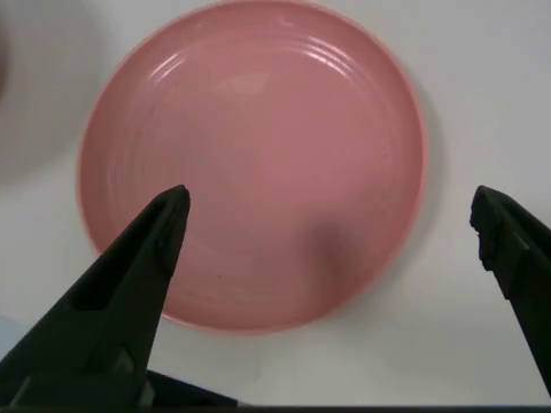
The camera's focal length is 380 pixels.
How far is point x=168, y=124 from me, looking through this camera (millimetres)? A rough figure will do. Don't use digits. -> Two hundred sixteen millimetres.
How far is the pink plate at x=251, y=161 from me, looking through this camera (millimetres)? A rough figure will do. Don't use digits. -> Two hundred six millimetres.
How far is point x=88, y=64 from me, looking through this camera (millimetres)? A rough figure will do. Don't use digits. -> Two hundred thirty-nine millimetres.
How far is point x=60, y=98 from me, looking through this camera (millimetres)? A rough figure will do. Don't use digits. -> Two hundred thirty-seven millimetres.
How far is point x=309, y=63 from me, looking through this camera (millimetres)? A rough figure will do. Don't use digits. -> Two hundred three millimetres.
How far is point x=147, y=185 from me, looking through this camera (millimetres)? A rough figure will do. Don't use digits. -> Two hundred ten millimetres.
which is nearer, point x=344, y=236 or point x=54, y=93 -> Point x=344, y=236.
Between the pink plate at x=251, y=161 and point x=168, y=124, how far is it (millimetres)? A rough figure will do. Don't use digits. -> Fifty-three millimetres.
